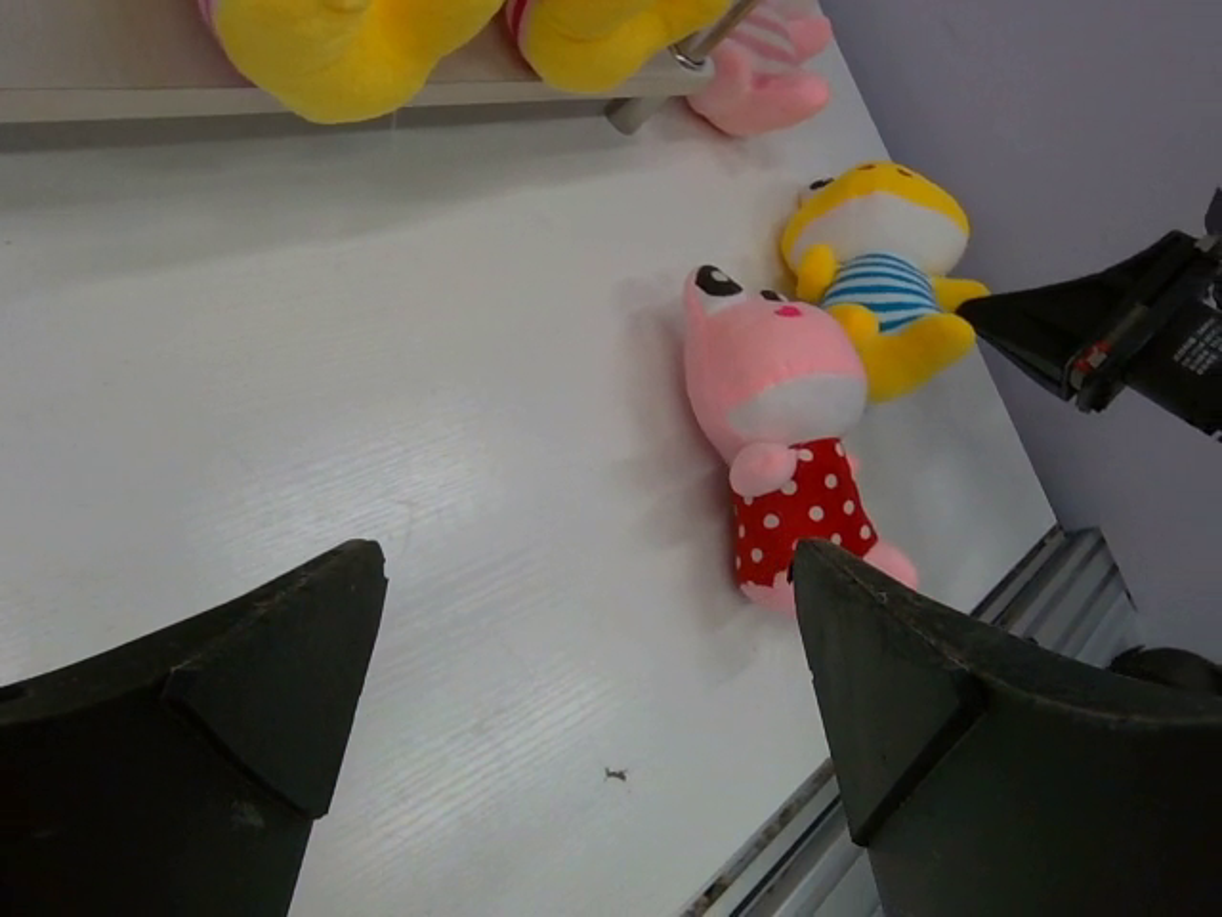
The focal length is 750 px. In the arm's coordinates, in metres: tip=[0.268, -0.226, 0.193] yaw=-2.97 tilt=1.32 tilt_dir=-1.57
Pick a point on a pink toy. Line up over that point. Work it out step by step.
Pink toy: at (774, 367)
Where the gripper would land: (336, 659)
Error right in the picture: about 0.177 m
Error up in the picture: about 0.147 m
Picture right, in the arm's axes = (cos(yaw), sin(yaw)) = (cos(-2.97), sin(-2.97)) = (-0.985, -0.171)
Picture up, in the arm's axes = (-sin(yaw), cos(yaw)) = (0.171, -0.985)
Move = error right * picture right + error up * picture up = 0.177 * (-0.985, -0.171) + 0.147 * (0.171, -0.985) = (-0.149, -0.175) m
New position = tip + move = (0.268, -0.226) + (-0.149, -0.175) = (0.119, -0.401) m
Length of the move = sqrt((-0.149)^2 + (-0.175)^2) = 0.230 m
Lined up before the move (within 0.02 m)? 0.230 >= 0.02, so no
